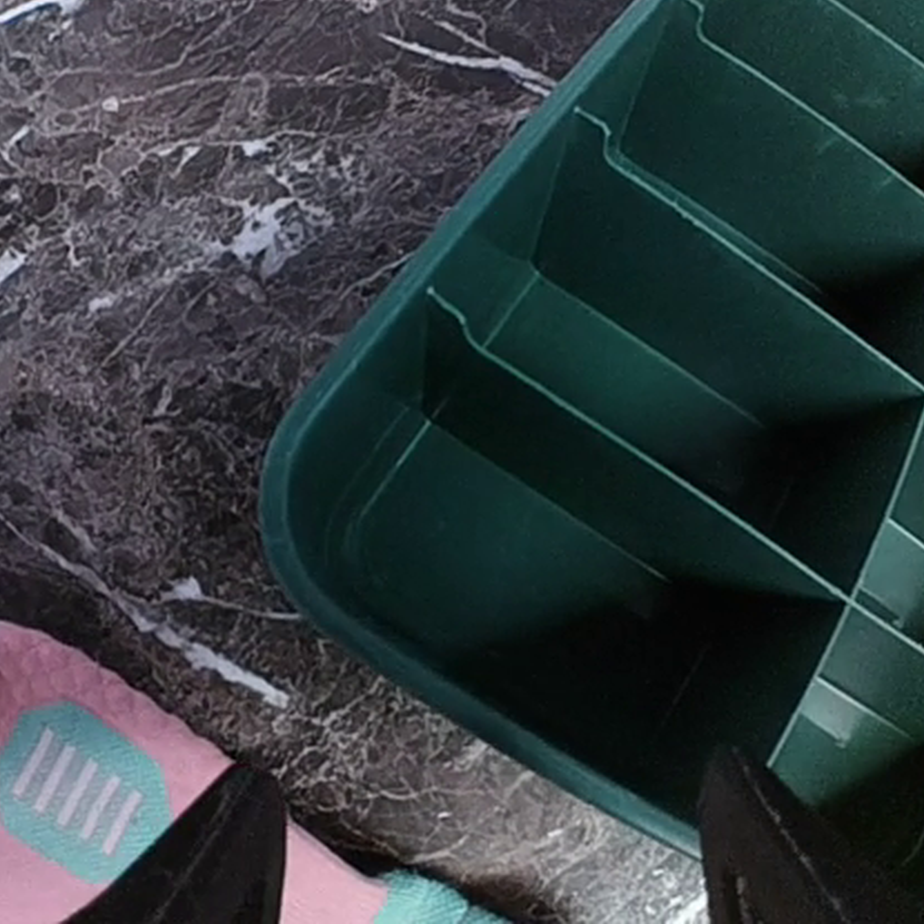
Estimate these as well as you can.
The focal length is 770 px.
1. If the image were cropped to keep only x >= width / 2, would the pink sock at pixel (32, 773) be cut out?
Yes
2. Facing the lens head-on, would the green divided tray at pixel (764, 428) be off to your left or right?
Left
